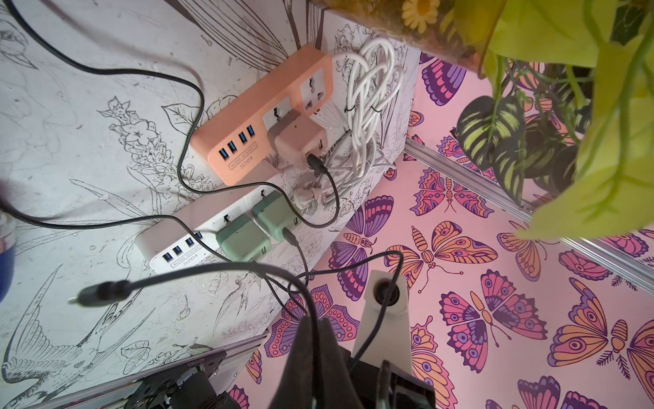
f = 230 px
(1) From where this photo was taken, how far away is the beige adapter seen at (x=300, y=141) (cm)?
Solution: About 21.2 cm from the camera.
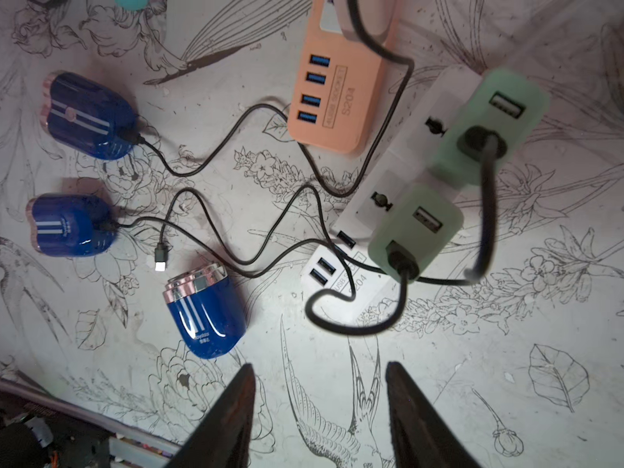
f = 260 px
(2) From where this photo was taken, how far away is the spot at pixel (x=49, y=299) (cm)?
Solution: About 30.8 cm from the camera.
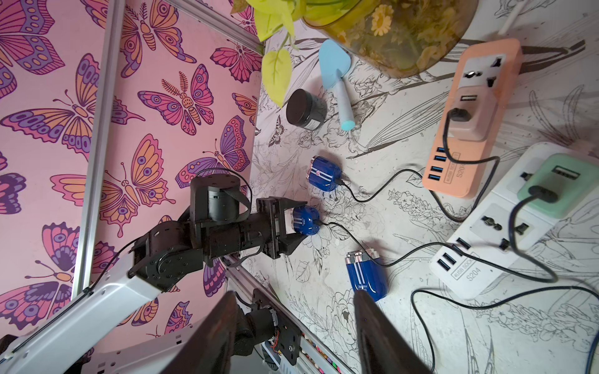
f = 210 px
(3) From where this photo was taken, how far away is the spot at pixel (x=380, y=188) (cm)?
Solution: About 32.4 cm from the camera.
